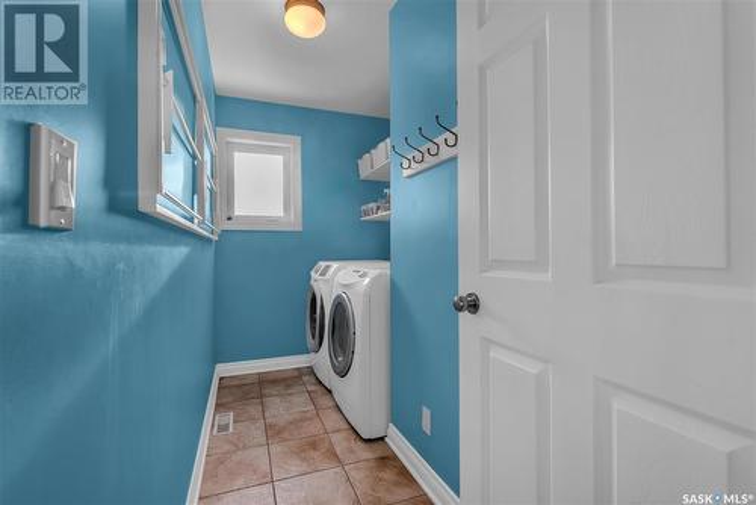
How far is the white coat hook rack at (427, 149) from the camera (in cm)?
155.3
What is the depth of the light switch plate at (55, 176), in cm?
39.6
